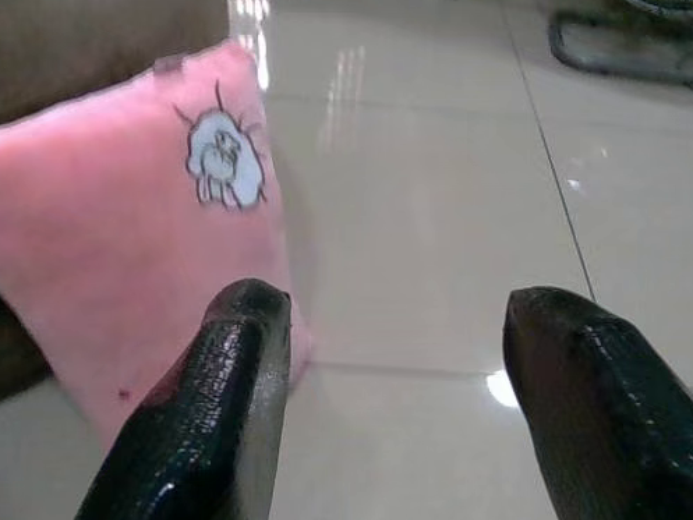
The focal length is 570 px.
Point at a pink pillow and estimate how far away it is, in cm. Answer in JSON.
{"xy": [109, 209], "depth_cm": 39.0}
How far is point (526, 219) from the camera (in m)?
0.846
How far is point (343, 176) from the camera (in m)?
0.875
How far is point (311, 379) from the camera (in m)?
0.653
